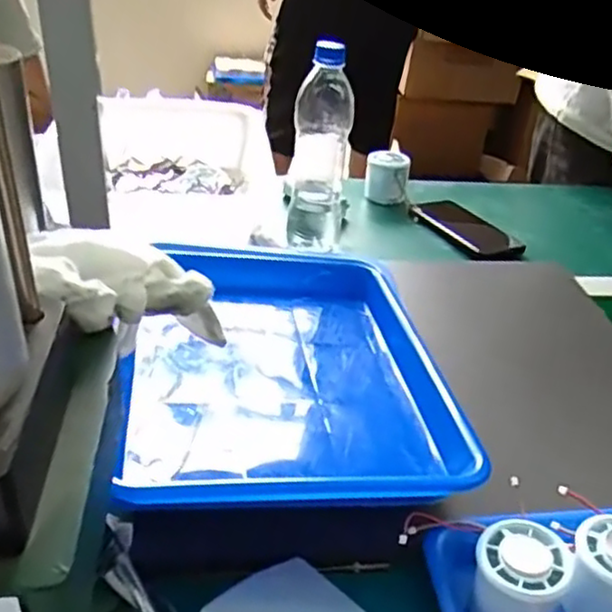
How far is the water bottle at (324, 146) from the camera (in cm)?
80.5
